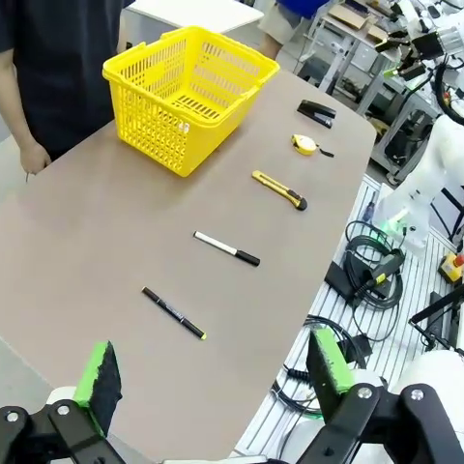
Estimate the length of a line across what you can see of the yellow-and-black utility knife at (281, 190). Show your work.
Physical size: about 14.4 cm
Endpoints: (255, 171), (306, 207)
Size in the image = sqrt((306 - 255)^2 + (207 - 171)^2) = 62 px
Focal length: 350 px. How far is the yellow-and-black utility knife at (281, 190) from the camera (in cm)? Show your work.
Distance from the camera = focal length * physical size / size in the image = 350 * 14.4 / 62 = 81.3 cm
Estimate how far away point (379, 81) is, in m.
2.008
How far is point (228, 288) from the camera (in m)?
0.623
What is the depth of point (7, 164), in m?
1.711
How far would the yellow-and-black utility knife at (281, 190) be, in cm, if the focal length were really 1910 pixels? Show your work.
Distance from the camera = focal length * physical size / size in the image = 1910 * 14.4 / 62 = 443.6 cm
